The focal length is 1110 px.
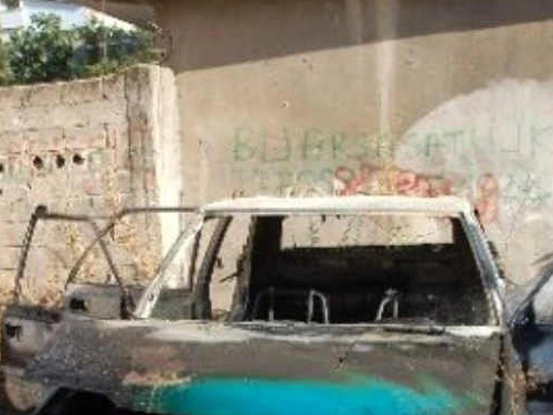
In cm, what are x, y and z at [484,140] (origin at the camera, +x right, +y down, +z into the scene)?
(162, -52, 868)

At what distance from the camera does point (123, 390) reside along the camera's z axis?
3.24 m

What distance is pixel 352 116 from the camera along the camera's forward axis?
29.4ft

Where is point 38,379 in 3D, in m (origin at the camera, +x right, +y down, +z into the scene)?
(-0.73, 0.53, 3.41)

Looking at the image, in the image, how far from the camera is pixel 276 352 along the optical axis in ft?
11.6

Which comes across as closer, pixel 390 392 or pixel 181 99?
pixel 390 392

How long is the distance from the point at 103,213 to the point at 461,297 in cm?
461

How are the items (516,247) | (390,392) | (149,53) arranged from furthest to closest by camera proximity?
(149,53)
(516,247)
(390,392)

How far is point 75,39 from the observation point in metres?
20.9

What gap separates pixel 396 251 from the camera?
17.5 ft

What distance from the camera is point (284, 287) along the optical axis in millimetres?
5258

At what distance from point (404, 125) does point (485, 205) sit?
0.91 meters

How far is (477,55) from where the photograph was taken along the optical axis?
865cm

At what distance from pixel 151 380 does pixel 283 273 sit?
2.08m

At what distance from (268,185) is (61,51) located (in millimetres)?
12737

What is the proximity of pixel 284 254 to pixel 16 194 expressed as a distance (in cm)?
484

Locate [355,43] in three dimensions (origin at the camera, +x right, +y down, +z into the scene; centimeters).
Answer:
(64, -131, 891)

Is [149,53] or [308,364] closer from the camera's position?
[308,364]

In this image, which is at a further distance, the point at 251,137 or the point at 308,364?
the point at 251,137

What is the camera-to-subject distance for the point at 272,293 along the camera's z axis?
202 inches

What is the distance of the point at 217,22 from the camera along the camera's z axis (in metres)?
9.20

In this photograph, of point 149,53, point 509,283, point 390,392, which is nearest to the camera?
point 390,392

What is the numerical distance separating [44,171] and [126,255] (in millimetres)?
1070
